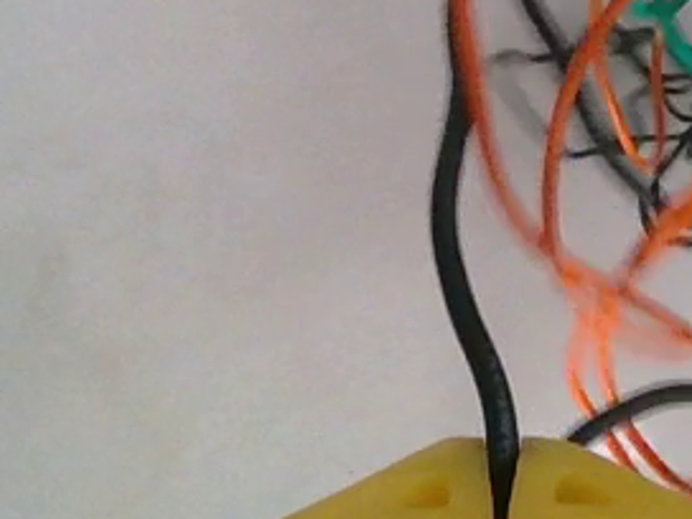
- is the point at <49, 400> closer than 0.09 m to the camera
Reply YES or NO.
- NO
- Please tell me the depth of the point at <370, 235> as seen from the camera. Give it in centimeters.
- About 21.2 cm.
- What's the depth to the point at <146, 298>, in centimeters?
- I'd estimate 19.8 cm.
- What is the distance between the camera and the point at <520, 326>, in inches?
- It's 8.8 in away.
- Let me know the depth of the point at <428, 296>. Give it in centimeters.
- 21.6 cm or so.
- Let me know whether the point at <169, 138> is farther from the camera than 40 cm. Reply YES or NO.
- NO
